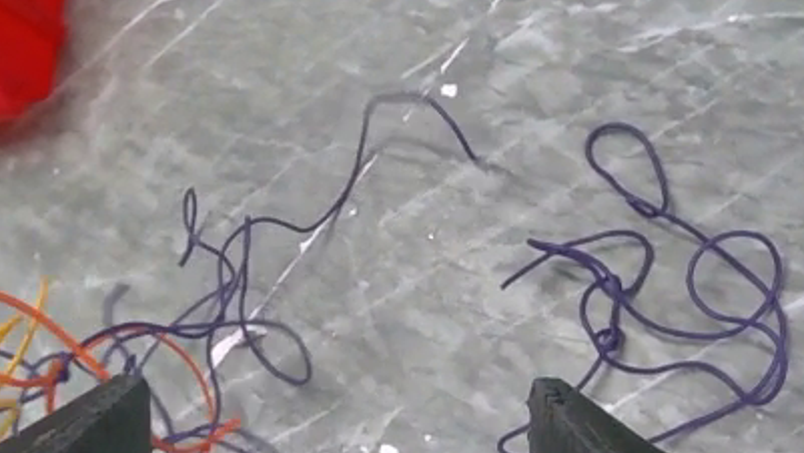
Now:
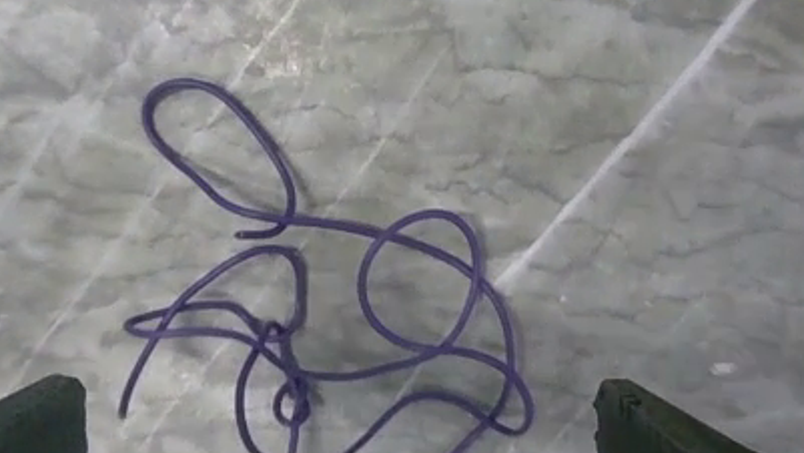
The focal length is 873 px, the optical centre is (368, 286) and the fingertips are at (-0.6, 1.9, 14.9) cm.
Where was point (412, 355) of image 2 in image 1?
[707, 334]
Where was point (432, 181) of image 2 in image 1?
[762, 229]
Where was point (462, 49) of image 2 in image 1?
out of view
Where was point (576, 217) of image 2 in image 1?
out of view
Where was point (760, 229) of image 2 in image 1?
out of view
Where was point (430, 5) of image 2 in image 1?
[801, 124]
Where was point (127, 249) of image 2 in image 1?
[539, 215]
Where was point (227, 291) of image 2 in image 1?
[593, 258]
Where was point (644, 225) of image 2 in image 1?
out of view
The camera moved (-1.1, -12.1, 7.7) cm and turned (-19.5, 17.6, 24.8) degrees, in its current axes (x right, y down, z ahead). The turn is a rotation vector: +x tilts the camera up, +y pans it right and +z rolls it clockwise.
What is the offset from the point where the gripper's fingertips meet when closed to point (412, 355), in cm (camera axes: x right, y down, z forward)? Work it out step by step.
Match in image 1: (707, 334)
Lens distortion: small
Corrected for the turn = (707, 334) rotated by (19.5, -17.6, -24.8) degrees = (365, -48)
Shift in y = -48 - 355 = -403 px
Pixels from centre = -48 - 286 = -334 px
Depth = (focal length * move down - pixels from centre * move ahead) / shift = (873 * (-12.1) - (-334) * 7.7) / (-403) = (-10563.3 - (-2571.8)) / (-403) = -7991.5 / (-403) = 19.8 cm
Right of the camera = (x - centre x) * depth / focal length = (412 - 368) * 19.8 / 873 = 1.0 cm
Down from the camera = (y - centre y) * depth / focal length = (355 - 286) * 19.8 / 873 = 1.6 cm
Offset = (right, down, depth) - fingertips = (1.0, 1.6, 19.8) - (-0.6, 1.9, 14.9) = (1.6, -0.3, 4.9) cm
Between the fingers? no
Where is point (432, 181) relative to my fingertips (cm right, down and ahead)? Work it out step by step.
Match in image 1: (762, 229)
Lens distortion: small
Corrected for the turn = (762, 229) rotated by (19.5, -17.6, -24.8) degrees = (375, -177)
Shift in y = -177 - 181 = -358 px
Pixels from centre = -177 - 286 = -463 px
Depth = (focal length * move down - pixels from centre * move ahead) / shift = (873 * (-12.1) - (-463) * 7.7) / (-358) = (-10563.3 - (-3565.1)) / (-358) = -6998.2 / (-358) = 19.5 cm
Right of the camera = (x - centre x) * depth / focal length = (432 - 368) * 19.5 / 873 = 1.4 cm
Down from the camera = (y - centre y) * depth / focal length = (181 - 286) * 19.5 / 873 = -2.3 cm
Offset = (right, down, depth) - fingertips = (1.4, -2.3, 19.5) - (-0.6, 1.9, 14.9) = (2.0, -4.2, 4.6) cm
Between the fingers? no
